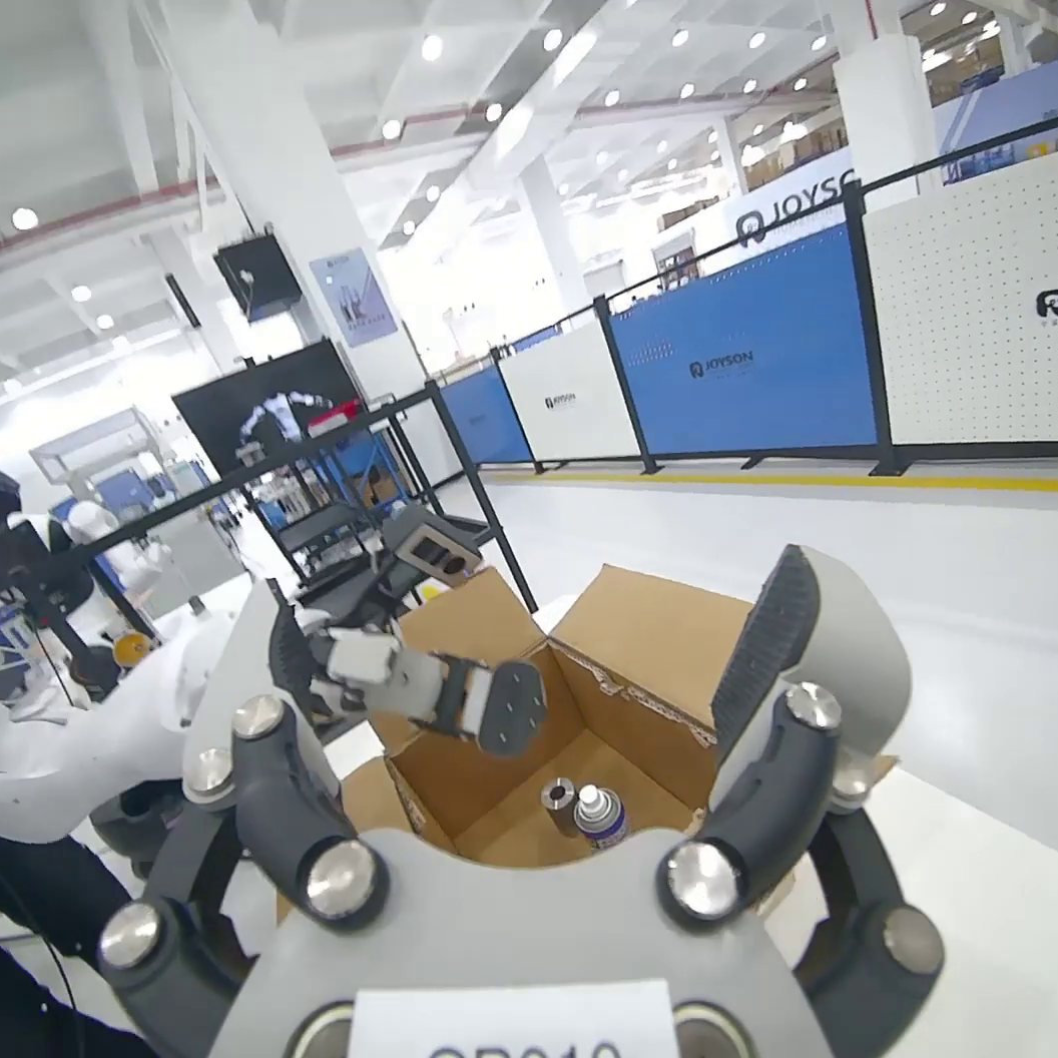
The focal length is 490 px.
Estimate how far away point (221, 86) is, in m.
2.96
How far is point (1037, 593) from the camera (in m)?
1.27
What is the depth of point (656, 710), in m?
0.43
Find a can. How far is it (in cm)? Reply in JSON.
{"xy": [557, 795], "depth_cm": 51.1}
